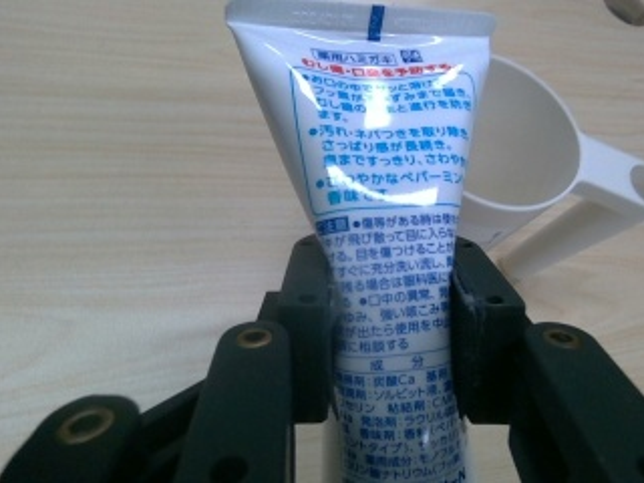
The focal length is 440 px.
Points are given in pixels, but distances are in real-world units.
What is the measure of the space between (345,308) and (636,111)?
36.8 cm

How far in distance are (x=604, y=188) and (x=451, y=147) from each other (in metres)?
0.111

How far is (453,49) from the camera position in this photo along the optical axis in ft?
0.288

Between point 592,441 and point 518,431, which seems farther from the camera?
point 518,431

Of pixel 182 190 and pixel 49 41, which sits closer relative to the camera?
pixel 182 190

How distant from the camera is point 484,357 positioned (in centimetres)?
7.8

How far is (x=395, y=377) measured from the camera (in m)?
0.085

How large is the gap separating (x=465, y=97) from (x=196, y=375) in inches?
6.67

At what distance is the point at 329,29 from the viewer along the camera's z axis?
0.086 metres

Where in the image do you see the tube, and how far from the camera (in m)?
(383, 202), 0.085 m

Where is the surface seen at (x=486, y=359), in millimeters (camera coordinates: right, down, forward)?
(30, 21, 78)

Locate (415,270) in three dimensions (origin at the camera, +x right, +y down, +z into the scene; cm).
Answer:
(1.8, 0.6, 8.5)

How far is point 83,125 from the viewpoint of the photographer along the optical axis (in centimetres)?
24.0

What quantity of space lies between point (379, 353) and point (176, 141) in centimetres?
20.1

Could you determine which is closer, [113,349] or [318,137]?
[318,137]

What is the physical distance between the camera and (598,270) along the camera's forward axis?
266 mm

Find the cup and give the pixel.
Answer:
[530,159]

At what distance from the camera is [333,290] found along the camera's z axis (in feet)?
0.289

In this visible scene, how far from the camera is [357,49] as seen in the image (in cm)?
8.6
